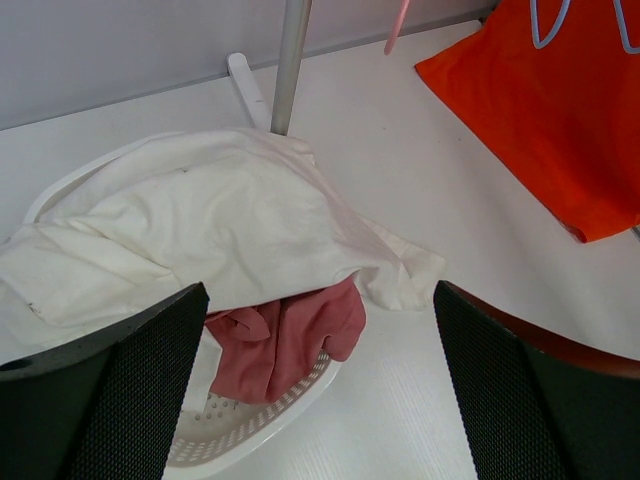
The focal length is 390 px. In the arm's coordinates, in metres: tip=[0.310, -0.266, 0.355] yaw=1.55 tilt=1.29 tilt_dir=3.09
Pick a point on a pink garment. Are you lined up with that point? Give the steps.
Pink garment: pixel (272, 342)
Going straight down, the gripper lands at: (297, 365)
Gap right in the picture ≈ -0.026 m
Gap up in the picture ≈ 0.023 m
Picture right, in the arm's axes = (cos(yaw), sin(yaw)) = (cos(1.55), sin(1.55)) = (0.021, 1.000)
Picture up, in the arm's axes = (-sin(yaw), cos(yaw)) = (-1.000, 0.021)
Move = gap right × picture right + gap up × picture up = -0.026 × (0.021, 1.000) + 0.023 × (-1.000, 0.021) = (-0.024, -0.026) m
Goal = tip + move = (0.310, -0.266) + (-0.024, -0.026) = (0.286, -0.292) m
Length of the move = √((-0.024)² + (-0.026)²) = 0.035 m
Lined up (within 0.02 m)? 0.035 ≥ 0.02, so no
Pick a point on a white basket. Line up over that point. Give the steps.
White basket: pixel (201, 447)
Going straight down, the gripper lands at: (297, 365)
Gap right in the picture ≈ -0.095 m
Gap up in the picture ≈ -0.077 m
Picture right, in the arm's axes = (cos(yaw), sin(yaw)) = (cos(1.55), sin(1.55)) = (0.021, 1.000)
Picture up, in the arm's axes = (-sin(yaw), cos(yaw)) = (-1.000, 0.021)
Move = gap right × picture right + gap up × picture up = -0.095 × (0.021, 1.000) + (-0.077) × (-1.000, 0.021) = (0.075, -0.097) m
Goal = tip + move = (0.310, -0.266) + (0.075, -0.097) = (0.385, -0.363) m
Length of the move = √(0.075² + (-0.097)²) = 0.123 m
Lined up before moving (within 0.02 m)? 0.123 ≥ 0.02, so no
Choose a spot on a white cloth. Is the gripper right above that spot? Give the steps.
White cloth: pixel (232, 210)
Going straight down, the gripper lands at: (297, 365)
Gap right in the picture ≈ -0.069 m
Gap up in the picture ≈ 0.139 m
Picture right, in the arm's axes = (cos(yaw), sin(yaw)) = (cos(1.55), sin(1.55)) = (0.021, 1.000)
Picture up, in the arm's axes = (-sin(yaw), cos(yaw)) = (-1.000, 0.021)
Move = gap right × picture right + gap up × picture up = -0.069 × (0.021, 1.000) + 0.139 × (-1.000, 0.021) = (-0.140, -0.066) m
Goal = tip + move = (0.310, -0.266) + (-0.140, -0.066) = (0.170, -0.332) m
Length of the move = √((-0.140)² + (-0.066)²) = 0.155 m
Lined up (within 0.02 m)? 0.155 ≥ 0.02, so no
